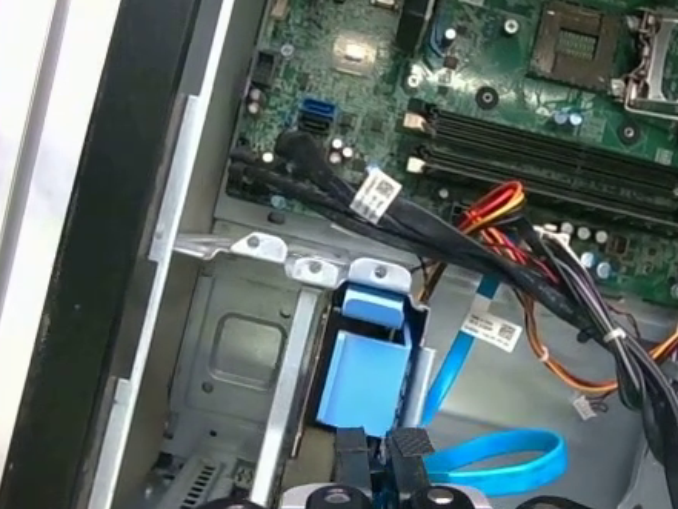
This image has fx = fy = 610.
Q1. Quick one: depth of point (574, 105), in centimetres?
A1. 30.9 cm

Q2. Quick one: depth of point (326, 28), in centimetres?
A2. 30.6 cm

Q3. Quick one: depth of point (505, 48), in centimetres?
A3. 30.7 cm

